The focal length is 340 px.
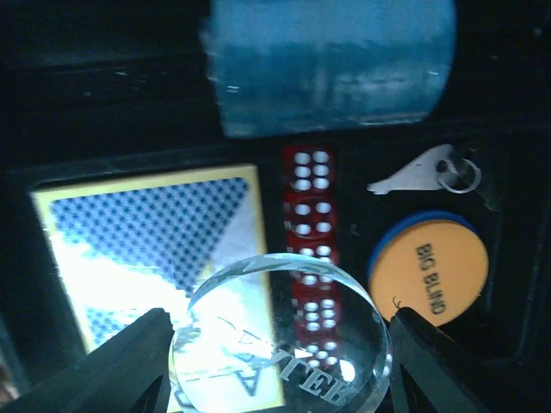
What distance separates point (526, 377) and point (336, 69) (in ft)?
0.509

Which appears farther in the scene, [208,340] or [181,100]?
[181,100]

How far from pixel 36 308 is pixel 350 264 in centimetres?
10.8

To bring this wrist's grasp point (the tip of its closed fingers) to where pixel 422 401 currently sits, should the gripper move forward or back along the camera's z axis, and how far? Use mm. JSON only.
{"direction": "back", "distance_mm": 19}

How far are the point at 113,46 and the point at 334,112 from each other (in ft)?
0.233

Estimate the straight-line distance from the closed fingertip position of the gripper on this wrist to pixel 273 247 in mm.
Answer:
29

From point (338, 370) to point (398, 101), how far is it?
0.071 metres

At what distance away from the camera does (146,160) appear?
0.097 metres

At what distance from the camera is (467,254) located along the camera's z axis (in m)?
0.133

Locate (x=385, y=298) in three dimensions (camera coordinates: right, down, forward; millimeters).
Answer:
(43, 37, 134)

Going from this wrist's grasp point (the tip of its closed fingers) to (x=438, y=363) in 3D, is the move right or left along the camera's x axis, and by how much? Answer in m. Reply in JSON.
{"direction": "right", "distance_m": 0.029}

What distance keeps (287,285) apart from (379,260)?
0.057 m

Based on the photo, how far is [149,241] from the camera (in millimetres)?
102

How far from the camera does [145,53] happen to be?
0.340ft

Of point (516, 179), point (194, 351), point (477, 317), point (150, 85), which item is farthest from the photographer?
point (477, 317)

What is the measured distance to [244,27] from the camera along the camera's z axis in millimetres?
72

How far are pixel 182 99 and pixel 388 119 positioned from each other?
63mm

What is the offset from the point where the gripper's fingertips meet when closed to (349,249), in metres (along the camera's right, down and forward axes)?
(0.026, -0.018, 0.029)

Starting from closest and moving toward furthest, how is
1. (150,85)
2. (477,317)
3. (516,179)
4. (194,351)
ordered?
(194,351) → (150,85) → (516,179) → (477,317)

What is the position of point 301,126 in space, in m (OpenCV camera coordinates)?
(0.007, -0.021, 0.088)

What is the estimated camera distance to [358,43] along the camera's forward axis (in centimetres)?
7.5

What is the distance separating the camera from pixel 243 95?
3.06 inches

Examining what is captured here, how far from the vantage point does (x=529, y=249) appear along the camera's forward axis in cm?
12.8

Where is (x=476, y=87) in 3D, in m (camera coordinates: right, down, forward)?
(0.069, -0.041, 0.114)

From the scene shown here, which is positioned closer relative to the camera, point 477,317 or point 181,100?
point 181,100

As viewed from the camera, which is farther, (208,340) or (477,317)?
(477,317)

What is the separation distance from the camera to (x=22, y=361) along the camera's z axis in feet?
0.320
